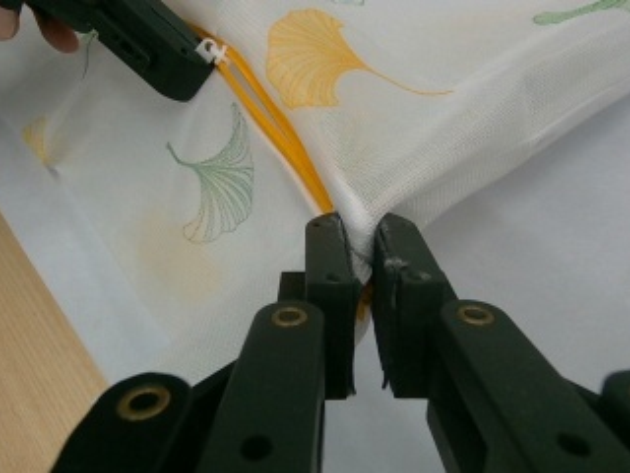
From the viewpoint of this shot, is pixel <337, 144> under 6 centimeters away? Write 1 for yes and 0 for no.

0

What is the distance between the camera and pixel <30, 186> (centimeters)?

I'd say 23.0 centimeters.

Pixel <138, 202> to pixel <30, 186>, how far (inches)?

Around 2.8 inches.

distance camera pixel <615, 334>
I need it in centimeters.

Estimated at 13.3 centimeters.

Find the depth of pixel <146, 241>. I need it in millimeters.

Approximately 196 millimeters.

